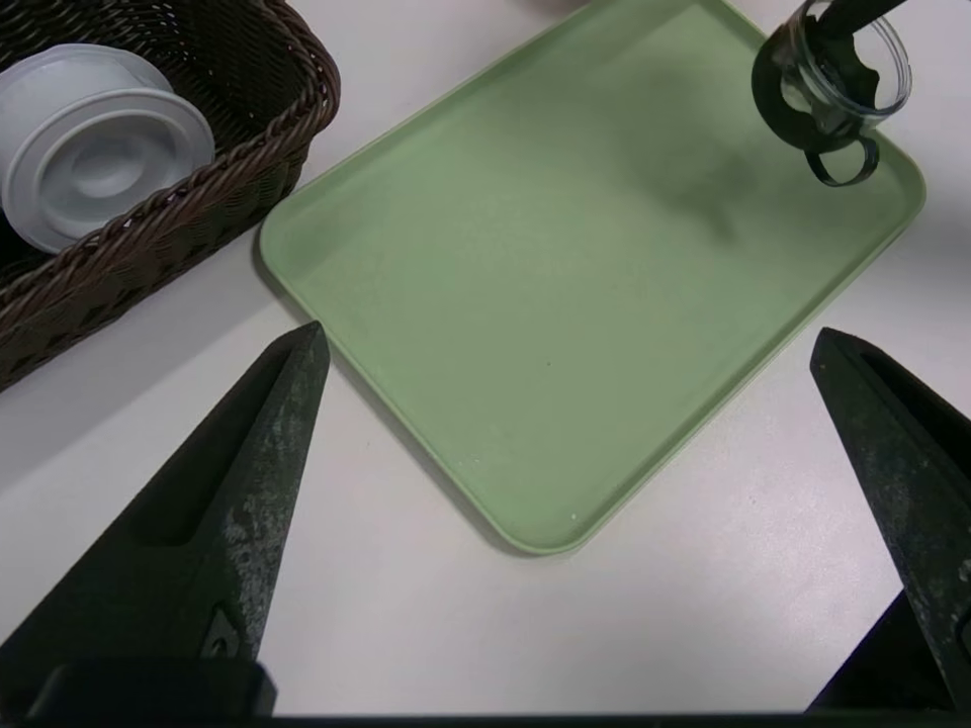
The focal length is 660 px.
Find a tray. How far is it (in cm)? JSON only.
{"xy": [529, 302], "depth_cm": 39.9}
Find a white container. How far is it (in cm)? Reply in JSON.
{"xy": [85, 163], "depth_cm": 30.9}
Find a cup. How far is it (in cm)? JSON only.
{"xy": [828, 86], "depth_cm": 32.3}
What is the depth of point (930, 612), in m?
0.09
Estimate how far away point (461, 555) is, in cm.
34.9
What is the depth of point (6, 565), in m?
0.33
